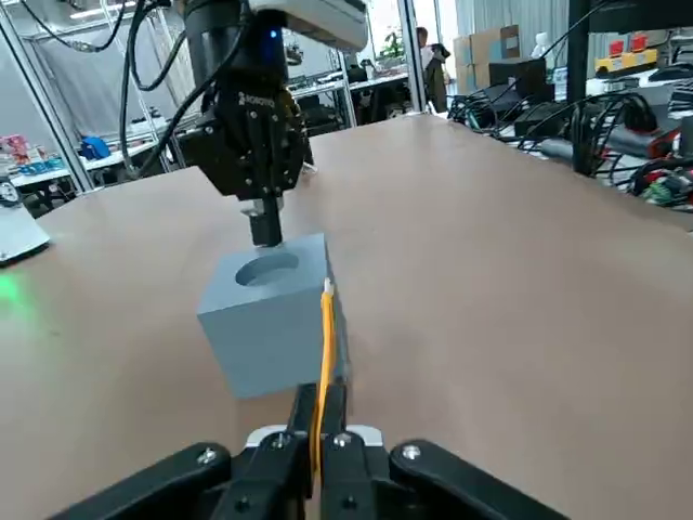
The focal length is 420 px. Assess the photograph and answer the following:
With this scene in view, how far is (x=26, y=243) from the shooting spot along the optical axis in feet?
2.640

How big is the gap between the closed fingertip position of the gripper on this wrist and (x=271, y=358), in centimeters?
14.4

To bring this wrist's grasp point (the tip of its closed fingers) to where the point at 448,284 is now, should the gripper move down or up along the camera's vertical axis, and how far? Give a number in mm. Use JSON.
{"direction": "up", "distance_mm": 33}

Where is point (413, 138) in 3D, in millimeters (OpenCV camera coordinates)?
(160, -304, 1030)

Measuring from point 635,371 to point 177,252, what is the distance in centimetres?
59.5

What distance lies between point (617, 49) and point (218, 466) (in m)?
1.667

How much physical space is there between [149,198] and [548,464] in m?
1.088

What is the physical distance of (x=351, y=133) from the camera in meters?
1.303

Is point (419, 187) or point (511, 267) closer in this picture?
point (511, 267)

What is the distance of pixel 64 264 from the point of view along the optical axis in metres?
0.713

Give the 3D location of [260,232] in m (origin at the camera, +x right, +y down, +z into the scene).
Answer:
(-0.071, -0.024, 0.342)

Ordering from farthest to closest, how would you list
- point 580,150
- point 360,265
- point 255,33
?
point 580,150 > point 360,265 > point 255,33

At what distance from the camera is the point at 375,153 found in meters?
0.971

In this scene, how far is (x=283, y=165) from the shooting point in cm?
34.8

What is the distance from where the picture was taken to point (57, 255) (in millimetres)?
776

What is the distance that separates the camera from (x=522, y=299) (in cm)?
34.7

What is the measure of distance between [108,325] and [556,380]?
0.450 m

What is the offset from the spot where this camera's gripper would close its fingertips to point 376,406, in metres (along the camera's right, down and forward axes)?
(0.027, 0.041, 0.120)

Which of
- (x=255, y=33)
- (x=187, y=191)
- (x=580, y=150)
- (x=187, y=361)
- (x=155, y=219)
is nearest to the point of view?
(x=255, y=33)

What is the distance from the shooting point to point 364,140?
3.793 feet

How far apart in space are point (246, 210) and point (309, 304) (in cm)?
11.1

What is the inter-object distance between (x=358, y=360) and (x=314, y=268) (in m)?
0.083

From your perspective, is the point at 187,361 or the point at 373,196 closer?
the point at 187,361

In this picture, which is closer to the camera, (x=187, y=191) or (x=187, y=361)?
(x=187, y=361)

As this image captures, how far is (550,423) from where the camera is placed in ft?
0.775

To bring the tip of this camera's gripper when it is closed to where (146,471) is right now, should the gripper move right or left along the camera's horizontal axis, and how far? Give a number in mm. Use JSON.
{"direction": "left", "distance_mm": 40}

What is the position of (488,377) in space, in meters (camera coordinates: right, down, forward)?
(0.094, 0.077, 0.278)
